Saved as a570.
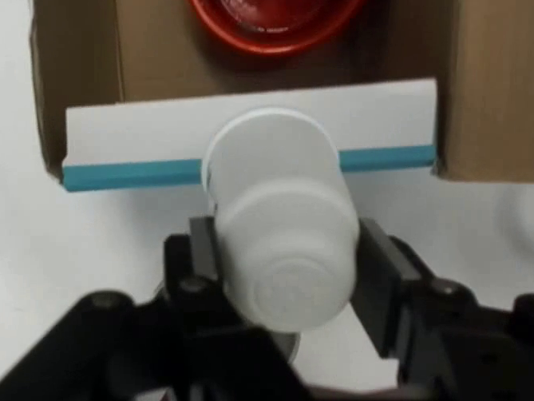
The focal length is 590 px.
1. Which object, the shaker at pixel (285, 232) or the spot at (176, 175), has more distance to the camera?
the spot at (176, 175)
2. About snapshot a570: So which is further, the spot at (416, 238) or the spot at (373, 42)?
the spot at (416, 238)
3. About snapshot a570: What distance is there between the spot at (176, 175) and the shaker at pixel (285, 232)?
8.5 cm
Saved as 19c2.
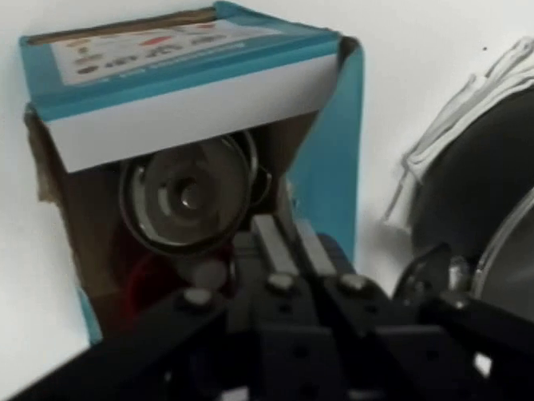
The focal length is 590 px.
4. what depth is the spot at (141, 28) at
36.2 cm
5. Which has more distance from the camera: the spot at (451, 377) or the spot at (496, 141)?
the spot at (496, 141)
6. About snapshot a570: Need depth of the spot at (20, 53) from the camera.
37.4 cm
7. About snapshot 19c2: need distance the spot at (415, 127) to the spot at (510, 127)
7.5 cm
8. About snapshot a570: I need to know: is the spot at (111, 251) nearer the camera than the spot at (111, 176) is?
no
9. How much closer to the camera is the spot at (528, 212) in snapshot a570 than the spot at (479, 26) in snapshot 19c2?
12.4 cm
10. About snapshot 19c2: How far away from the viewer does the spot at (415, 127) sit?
55.4 cm
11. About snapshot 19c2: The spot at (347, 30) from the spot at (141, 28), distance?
18.9 cm
